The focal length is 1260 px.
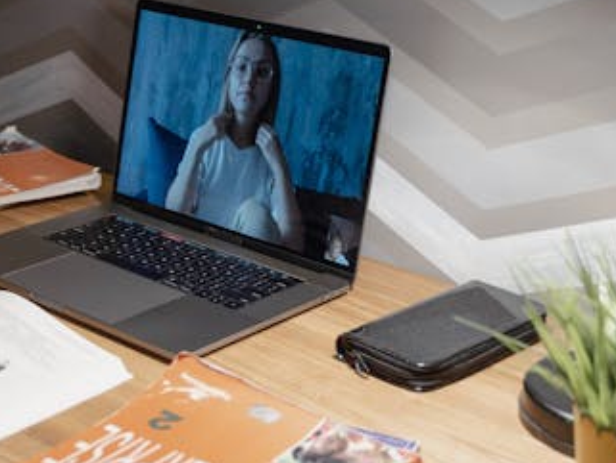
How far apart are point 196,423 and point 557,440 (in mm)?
299

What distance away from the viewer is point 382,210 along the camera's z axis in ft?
4.84

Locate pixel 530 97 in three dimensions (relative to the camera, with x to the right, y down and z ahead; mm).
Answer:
(232, -141, 1339)

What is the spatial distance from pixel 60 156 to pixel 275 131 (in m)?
0.42

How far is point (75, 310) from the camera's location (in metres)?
1.25

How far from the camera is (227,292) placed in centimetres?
131

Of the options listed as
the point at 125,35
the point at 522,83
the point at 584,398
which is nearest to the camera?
the point at 584,398

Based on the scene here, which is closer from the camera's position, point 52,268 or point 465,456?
point 465,456

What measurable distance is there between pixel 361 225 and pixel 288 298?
114 mm

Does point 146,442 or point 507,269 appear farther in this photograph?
point 507,269

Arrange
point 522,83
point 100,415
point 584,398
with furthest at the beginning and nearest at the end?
1. point 522,83
2. point 100,415
3. point 584,398

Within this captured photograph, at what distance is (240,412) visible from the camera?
1047 millimetres

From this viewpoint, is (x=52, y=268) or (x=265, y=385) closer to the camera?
(x=265, y=385)

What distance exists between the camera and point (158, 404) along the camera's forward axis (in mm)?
1053

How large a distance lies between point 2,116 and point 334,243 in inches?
28.6

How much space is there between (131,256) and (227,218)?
4.8 inches

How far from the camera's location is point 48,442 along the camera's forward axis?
1.02 metres

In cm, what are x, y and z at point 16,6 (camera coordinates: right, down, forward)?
(-42, -33, 179)

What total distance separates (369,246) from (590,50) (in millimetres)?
359

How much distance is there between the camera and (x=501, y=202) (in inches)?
54.7

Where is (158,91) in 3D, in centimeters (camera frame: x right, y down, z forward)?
(-18, -17, 151)

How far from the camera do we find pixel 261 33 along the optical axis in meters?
1.40

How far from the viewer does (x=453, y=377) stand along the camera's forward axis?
46.2 inches
